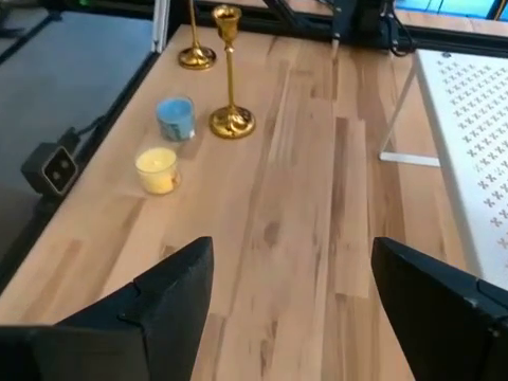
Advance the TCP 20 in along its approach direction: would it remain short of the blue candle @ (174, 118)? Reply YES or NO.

NO

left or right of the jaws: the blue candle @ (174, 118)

left

